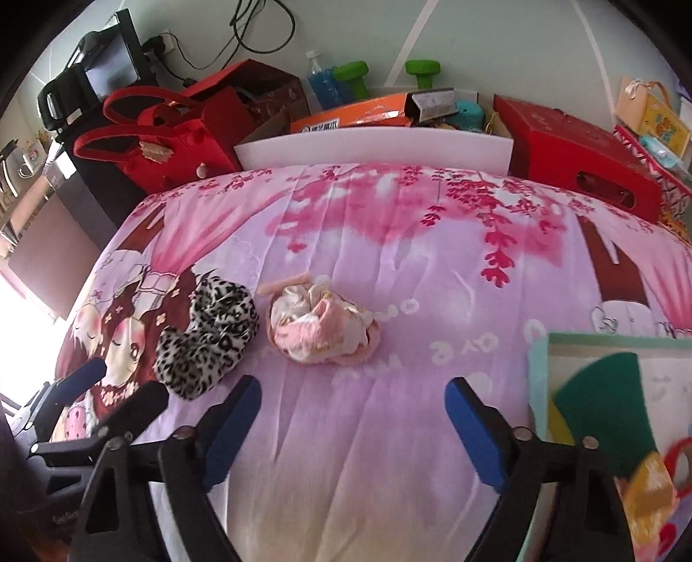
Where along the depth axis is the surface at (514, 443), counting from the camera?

2.5 inches

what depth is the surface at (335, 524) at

4.3 inches

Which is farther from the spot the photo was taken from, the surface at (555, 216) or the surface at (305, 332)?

the surface at (555, 216)

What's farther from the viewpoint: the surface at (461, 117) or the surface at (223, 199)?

the surface at (461, 117)

